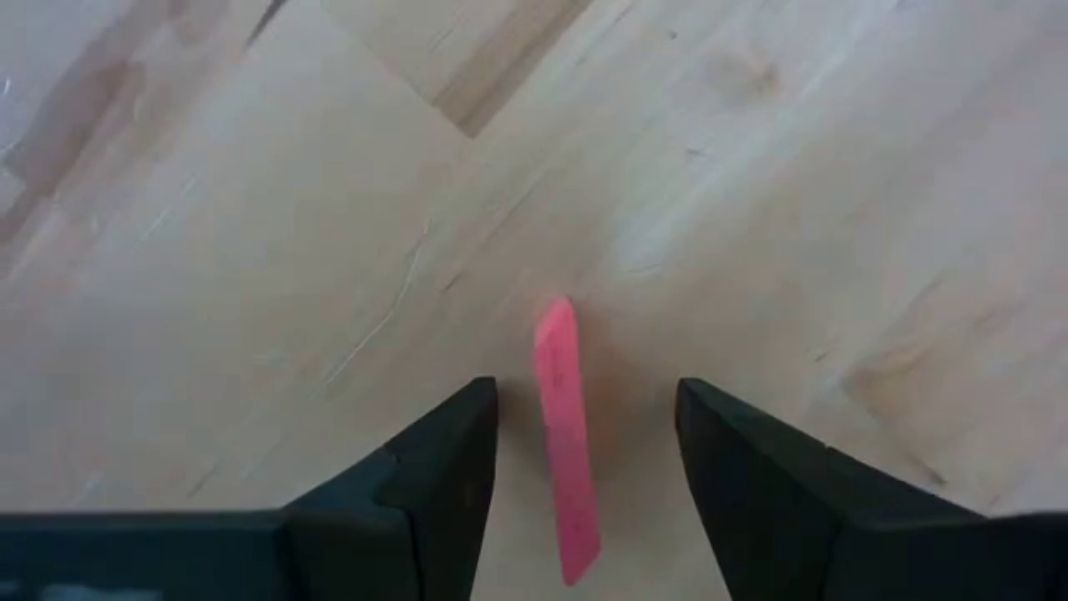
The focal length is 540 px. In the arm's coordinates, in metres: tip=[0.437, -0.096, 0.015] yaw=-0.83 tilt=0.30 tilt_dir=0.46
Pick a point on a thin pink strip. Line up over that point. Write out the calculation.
Thin pink strip: pixel (564, 438)
Where the gripper would land: (588, 399)
Gap right in the picture ≈ -0.007 m
Gap up in the picture ≈ -0.003 m
Picture right, in the arm's axes = (cos(yaw), sin(yaw)) = (cos(-0.83), sin(-0.83)) = (0.675, -0.738)
Picture up, in the arm's axes = (-sin(yaw), cos(yaw)) = (0.738, 0.675)
Move = gap right * picture right + gap up * picture up = -0.007 * (0.675, -0.738) + (-0.003) * (0.738, 0.675) = (-0.007, 0.003) m
New position = tip + move = (0.437, -0.096) + (-0.007, 0.003) = (0.430, -0.093) m
Length of the move = sqrt((-0.007)^2 + 0.003^2) = 0.008 m
Lined up already (within 0.02 m)? 0.008 < 0.02, so yes
